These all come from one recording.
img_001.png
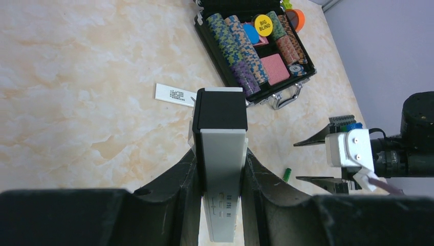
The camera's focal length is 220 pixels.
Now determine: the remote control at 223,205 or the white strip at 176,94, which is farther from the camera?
The white strip is the more distant one.
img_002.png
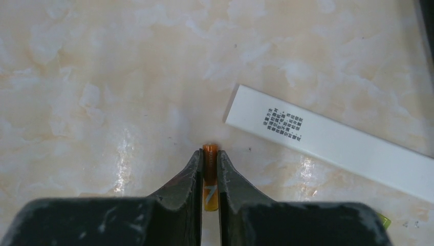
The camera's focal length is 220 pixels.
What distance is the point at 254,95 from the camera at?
15.2 cm from the camera.
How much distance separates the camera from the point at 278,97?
Around 15.4 cm.
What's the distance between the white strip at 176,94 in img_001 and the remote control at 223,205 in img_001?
Just about 27.2 cm.
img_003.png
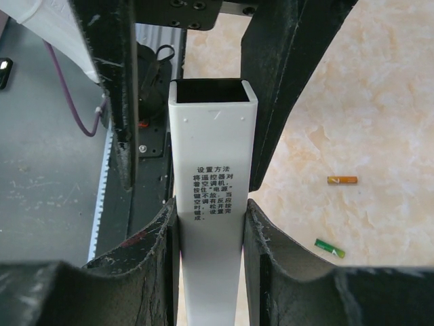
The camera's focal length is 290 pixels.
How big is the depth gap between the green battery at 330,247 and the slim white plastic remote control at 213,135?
Around 32.4 cm, I think.
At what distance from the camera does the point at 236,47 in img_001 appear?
The camera is 42.9 cm from the point at 236,47 in img_001.
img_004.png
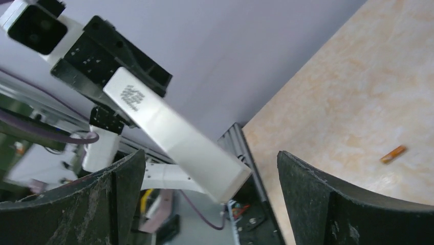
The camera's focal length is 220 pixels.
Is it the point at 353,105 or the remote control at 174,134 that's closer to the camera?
The remote control at 174,134 is nearer the lens.
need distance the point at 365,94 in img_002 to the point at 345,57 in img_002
2.9 cm or so.
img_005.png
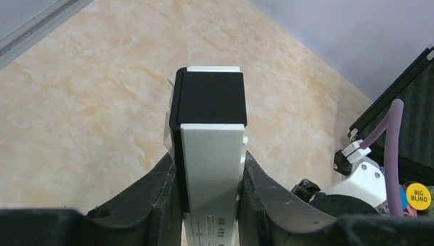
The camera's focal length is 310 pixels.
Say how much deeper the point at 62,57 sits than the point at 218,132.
32.5 cm.
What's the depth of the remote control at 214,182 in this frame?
The camera is 10.9 cm from the remote control at 214,182.
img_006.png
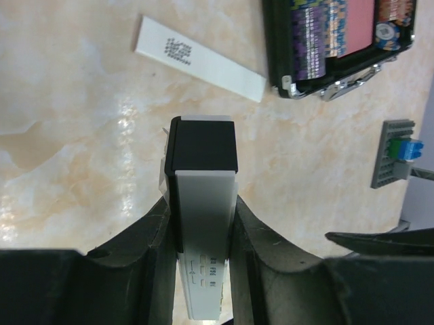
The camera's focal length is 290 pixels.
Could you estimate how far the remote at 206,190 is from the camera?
9.6 cm, roughly.
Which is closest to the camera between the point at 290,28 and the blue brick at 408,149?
The point at 290,28, by the look of it.
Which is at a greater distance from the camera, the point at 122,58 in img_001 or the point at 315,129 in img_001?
That would be the point at 315,129 in img_001.
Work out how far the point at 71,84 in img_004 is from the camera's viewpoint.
Maybe 22.4 cm.
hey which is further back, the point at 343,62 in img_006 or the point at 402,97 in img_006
The farther one is the point at 402,97 in img_006.
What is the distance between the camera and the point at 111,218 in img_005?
Looks like 7.0 cm.
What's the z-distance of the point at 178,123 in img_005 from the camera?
Maybe 9.1 cm.
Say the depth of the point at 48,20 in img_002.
Close to 15.9 cm.
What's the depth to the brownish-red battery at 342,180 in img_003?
About 44.6 cm.
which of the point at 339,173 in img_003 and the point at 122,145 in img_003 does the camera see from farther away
My answer is the point at 339,173 in img_003.
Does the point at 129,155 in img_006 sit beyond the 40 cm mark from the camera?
no
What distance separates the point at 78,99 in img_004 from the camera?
I'd say 73.2 cm.
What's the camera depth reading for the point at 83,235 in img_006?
I'd say 23.0 cm.
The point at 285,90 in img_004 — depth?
72.2 cm.
